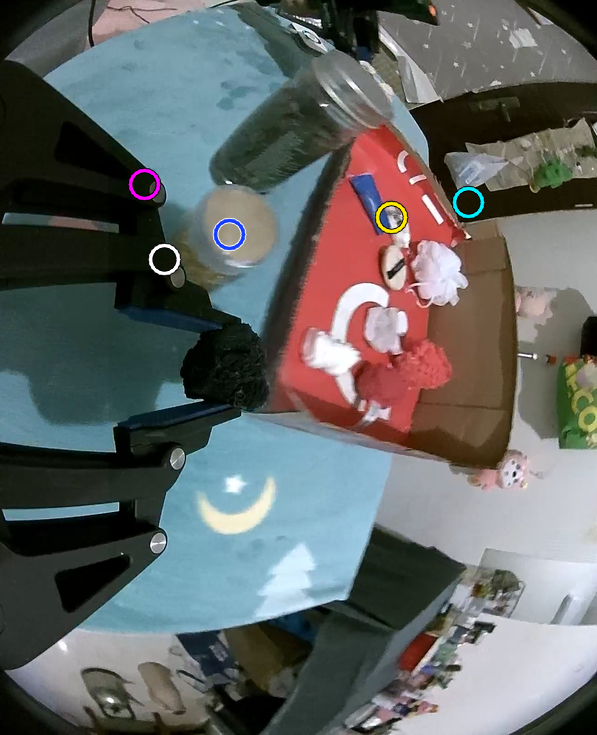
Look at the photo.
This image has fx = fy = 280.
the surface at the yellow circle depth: 30.3 cm
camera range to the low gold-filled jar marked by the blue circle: 10.2 cm
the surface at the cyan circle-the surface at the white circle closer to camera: the surface at the white circle
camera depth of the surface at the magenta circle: 5.7 cm
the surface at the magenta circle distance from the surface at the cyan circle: 178.9 cm
